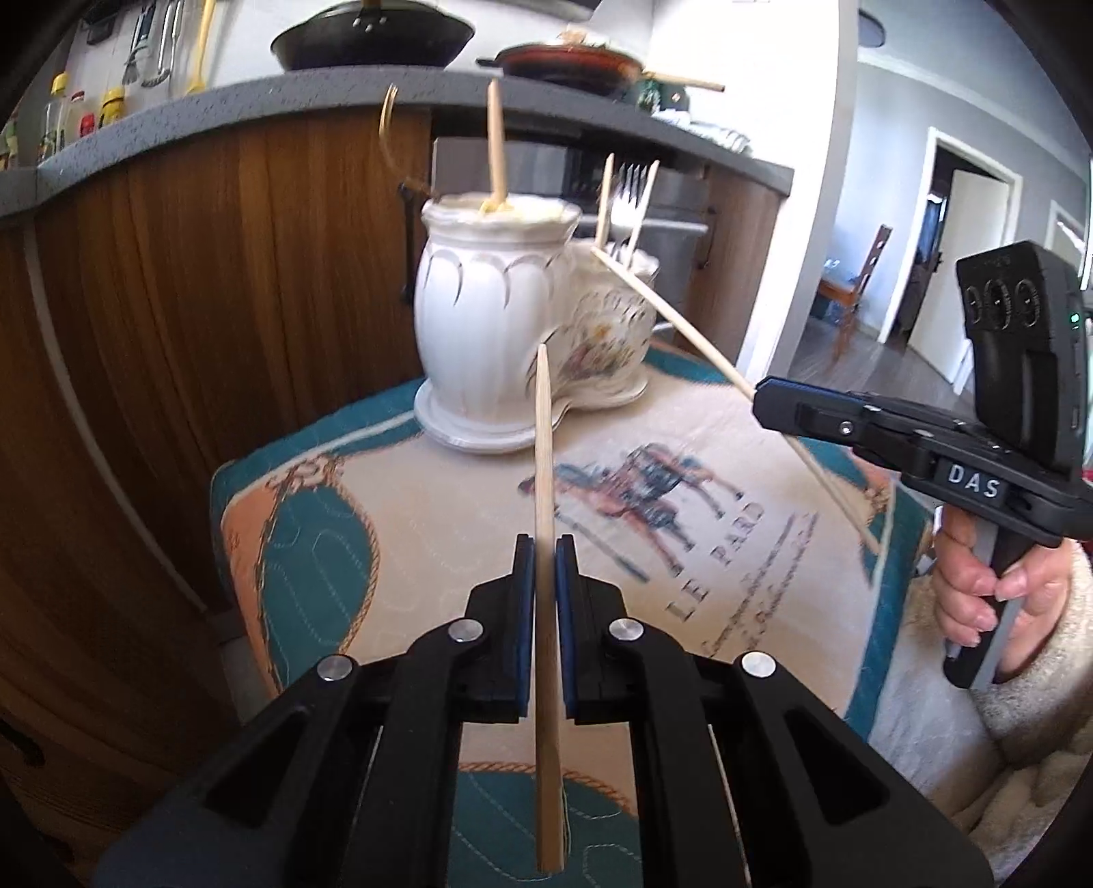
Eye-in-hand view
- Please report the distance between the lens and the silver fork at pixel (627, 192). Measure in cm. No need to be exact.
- around 29 centimeters
